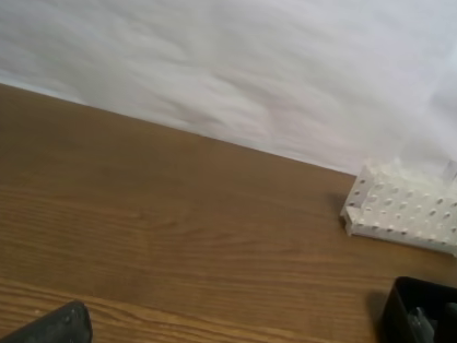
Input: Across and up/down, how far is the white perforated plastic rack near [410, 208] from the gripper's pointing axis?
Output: right 17.7cm / down 15.2cm
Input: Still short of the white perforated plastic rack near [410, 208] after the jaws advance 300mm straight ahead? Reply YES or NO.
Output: YES
